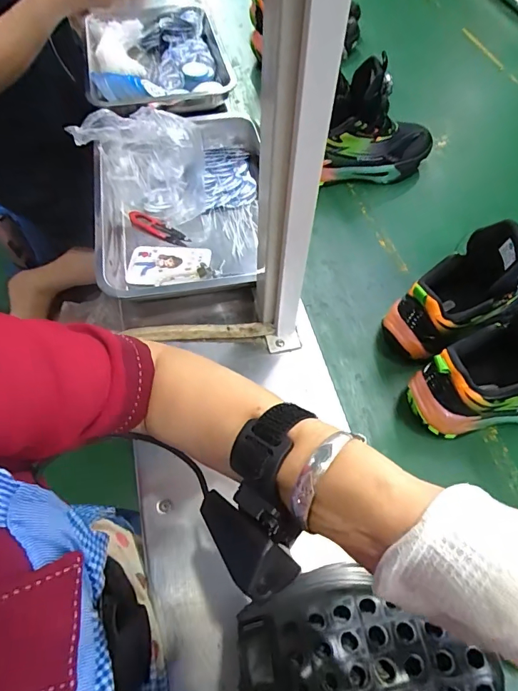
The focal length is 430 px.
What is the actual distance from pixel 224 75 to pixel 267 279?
528 millimetres

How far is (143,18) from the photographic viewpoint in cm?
88.5

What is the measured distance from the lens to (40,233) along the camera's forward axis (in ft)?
3.332

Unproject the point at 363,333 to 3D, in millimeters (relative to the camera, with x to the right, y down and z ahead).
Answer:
(140, -17, 577)

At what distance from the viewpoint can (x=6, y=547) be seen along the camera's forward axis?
0.203 metres

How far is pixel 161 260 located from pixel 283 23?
35.6cm

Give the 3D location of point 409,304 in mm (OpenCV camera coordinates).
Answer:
(180, -49, 516)

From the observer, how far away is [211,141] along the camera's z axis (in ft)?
2.370

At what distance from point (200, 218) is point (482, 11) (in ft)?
3.519

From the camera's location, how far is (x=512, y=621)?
0.145 m

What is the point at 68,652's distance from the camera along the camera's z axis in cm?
21.7

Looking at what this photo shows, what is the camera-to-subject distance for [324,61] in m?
0.279

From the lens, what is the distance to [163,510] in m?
0.436

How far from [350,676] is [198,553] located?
0.216 meters

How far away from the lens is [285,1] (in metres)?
0.275

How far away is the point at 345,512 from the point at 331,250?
1.712ft

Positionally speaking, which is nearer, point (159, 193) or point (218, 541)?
point (218, 541)

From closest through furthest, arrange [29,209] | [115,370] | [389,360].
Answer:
[115,370] → [389,360] → [29,209]

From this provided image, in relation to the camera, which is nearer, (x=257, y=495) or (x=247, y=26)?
(x=257, y=495)

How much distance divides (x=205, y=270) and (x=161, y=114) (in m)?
0.222

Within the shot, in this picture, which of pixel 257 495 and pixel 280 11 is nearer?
pixel 257 495

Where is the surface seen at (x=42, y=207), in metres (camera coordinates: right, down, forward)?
(-0.464, -0.296, 0.924)

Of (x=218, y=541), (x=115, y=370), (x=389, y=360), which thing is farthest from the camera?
(x=389, y=360)
